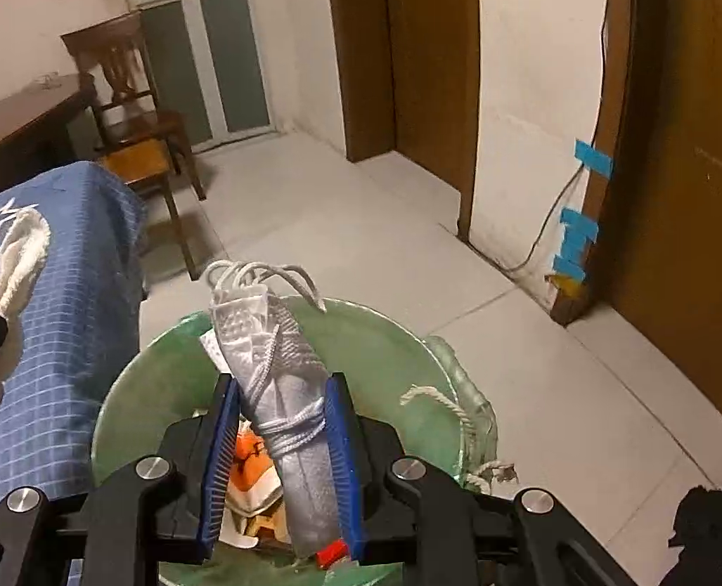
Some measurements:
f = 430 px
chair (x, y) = (135, 107)
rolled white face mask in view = 1
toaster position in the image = No toaster in view
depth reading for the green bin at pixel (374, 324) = 32.2 cm
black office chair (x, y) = Not in the image
